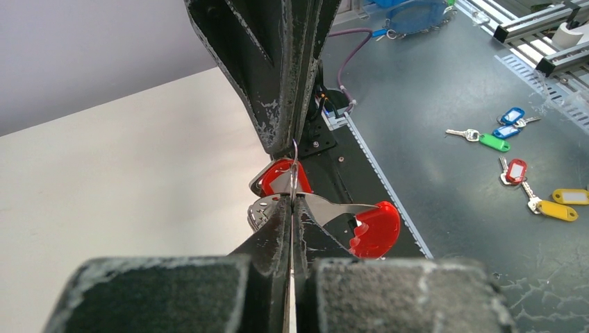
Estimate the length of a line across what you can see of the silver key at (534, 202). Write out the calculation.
Actual span ≈ 4.2 cm
Opposite edges: (529, 186), (538, 213)
Span in the image = sqrt((538 - 529)^2 + (213 - 186)^2) = 28 px
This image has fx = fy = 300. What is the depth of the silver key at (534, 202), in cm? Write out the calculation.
Depth = focal length * actual span / span in the image = 300 * 4.2 / 28 = 45.0 cm
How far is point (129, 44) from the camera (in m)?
0.679
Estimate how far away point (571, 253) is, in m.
0.390
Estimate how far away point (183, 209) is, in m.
0.516
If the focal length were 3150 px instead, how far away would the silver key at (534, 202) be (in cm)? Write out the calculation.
Depth = focal length * actual span / span in the image = 3150 * 4.2 / 28 = 472.5 cm
